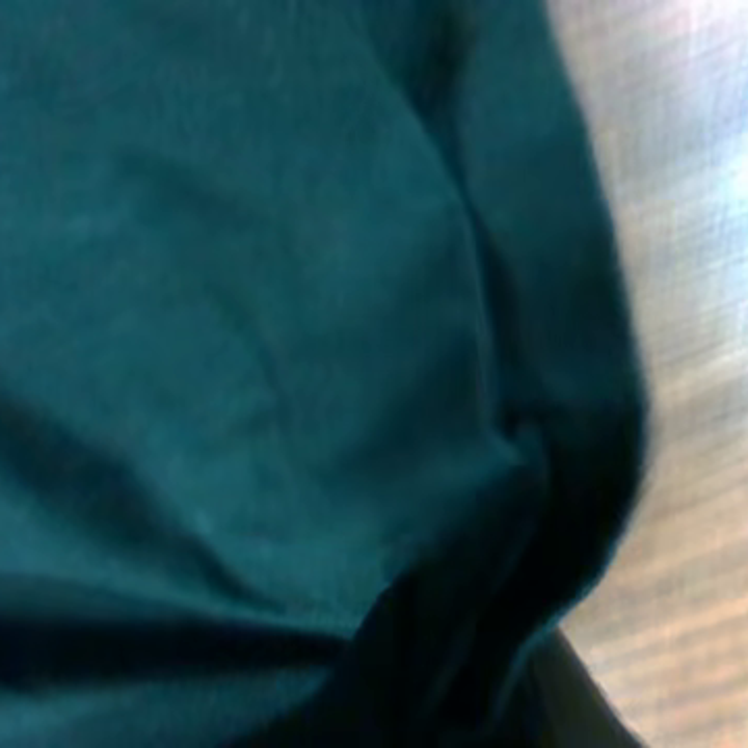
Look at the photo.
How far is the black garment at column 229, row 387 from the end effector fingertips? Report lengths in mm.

Close to 46 mm.

